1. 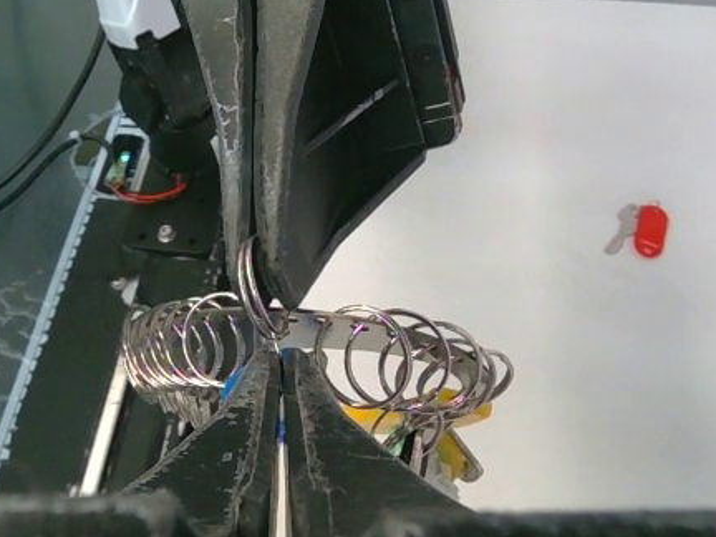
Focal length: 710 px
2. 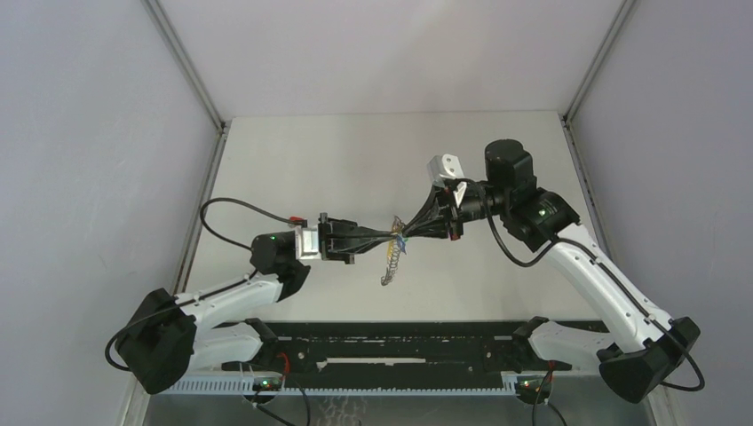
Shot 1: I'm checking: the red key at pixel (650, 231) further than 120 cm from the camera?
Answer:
No.
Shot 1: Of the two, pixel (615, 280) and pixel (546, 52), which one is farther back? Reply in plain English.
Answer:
Pixel (546, 52) sits farther back.
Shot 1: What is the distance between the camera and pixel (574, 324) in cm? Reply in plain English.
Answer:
It's about 53.0 cm away.
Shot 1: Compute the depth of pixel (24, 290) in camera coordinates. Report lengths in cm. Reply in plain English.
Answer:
The camera is 52.5 cm from pixel (24, 290).
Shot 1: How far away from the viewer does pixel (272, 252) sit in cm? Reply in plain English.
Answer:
Depth: 14.7 cm.
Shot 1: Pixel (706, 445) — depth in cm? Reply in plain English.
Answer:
Around 48.7 cm.
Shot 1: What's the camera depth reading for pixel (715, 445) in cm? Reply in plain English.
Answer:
Roughly 48.8 cm.
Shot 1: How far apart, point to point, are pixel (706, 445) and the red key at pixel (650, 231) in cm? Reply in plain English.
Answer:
Best guess: 16.5 cm.
